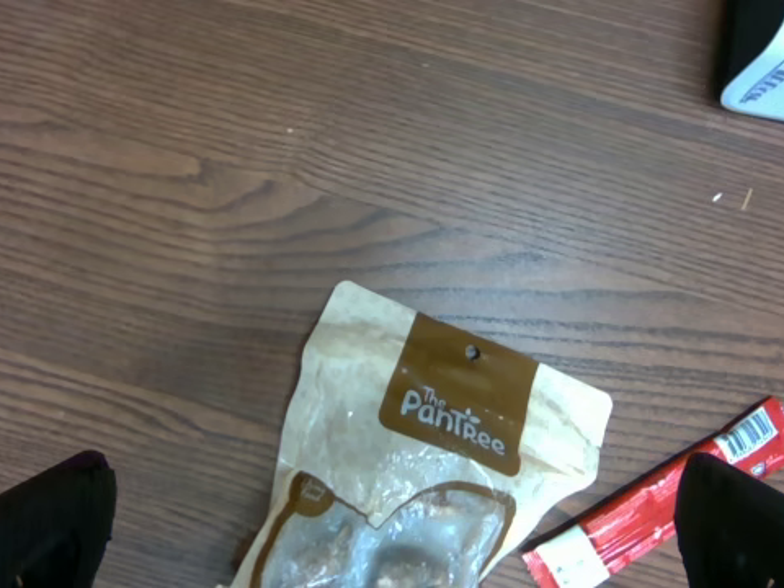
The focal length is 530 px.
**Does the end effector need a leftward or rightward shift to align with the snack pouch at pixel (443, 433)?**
Right, judging by the image.

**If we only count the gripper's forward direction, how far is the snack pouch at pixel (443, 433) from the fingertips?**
12.0 cm in the pointing direction.

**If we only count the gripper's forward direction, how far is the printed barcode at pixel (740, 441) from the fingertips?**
14.2 cm in the pointing direction.

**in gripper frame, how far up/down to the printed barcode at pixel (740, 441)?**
Move the gripper 11.6 cm down.

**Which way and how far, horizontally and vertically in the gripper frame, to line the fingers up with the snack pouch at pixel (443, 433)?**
You'd move 2.5 cm right and 9.1 cm down.

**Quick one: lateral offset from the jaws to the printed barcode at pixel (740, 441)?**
Looks like 18.3 cm right.

